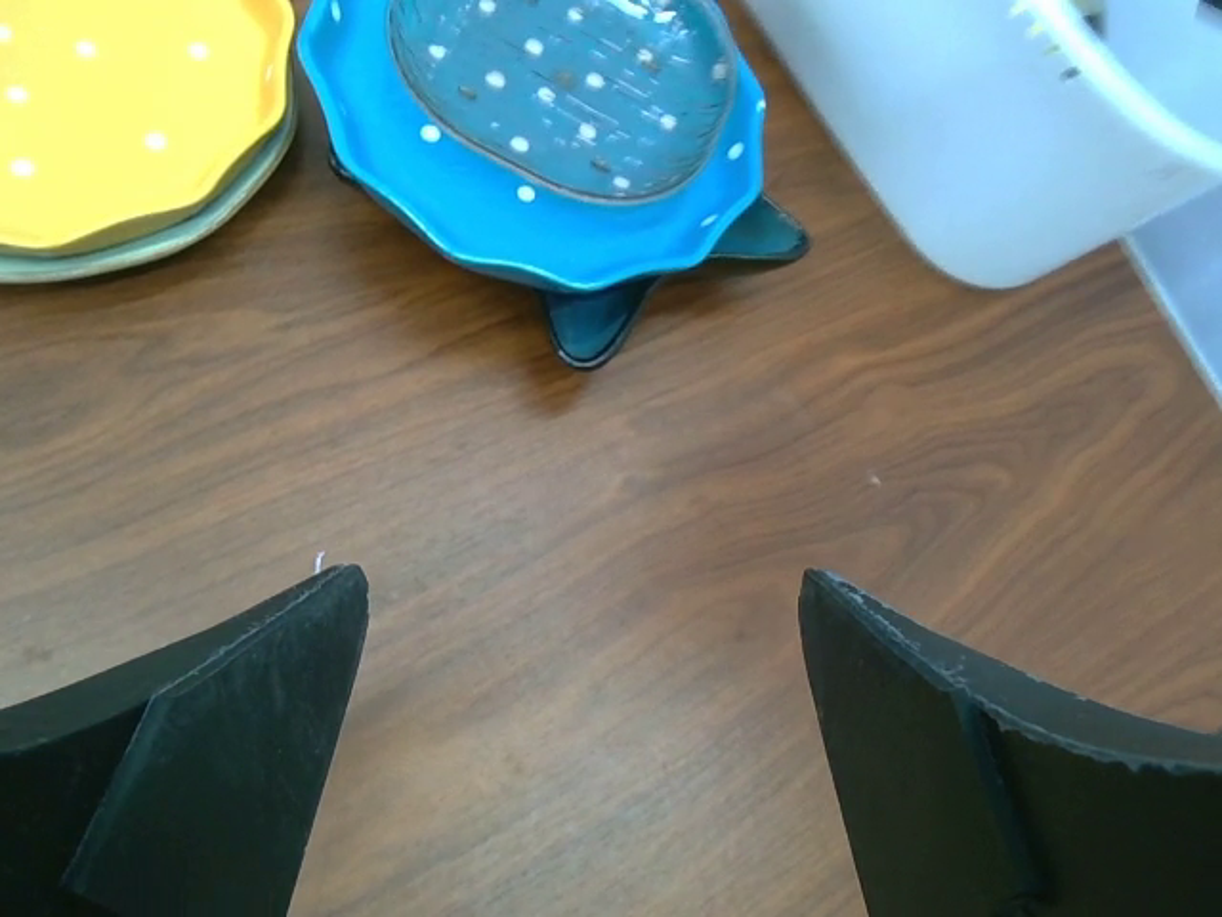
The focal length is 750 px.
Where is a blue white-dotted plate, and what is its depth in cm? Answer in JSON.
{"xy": [569, 144], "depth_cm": 31.8}
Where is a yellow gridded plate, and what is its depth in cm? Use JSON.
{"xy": [138, 104], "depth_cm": 29.3}
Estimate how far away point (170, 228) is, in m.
0.282
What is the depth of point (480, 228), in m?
0.290
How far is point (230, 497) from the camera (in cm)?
28.7
